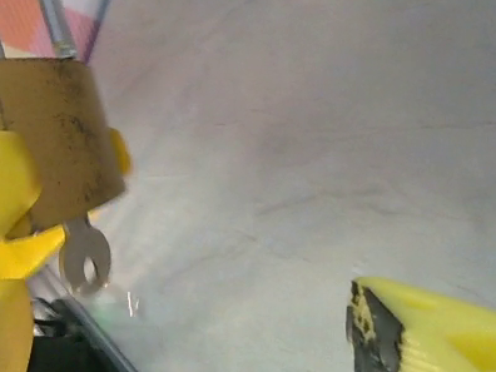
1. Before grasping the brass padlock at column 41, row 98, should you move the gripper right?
nope
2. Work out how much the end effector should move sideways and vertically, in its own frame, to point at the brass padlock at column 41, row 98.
It's 34 millimeters to the left and 26 millimeters up.
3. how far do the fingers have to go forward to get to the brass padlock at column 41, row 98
38 millimeters more.
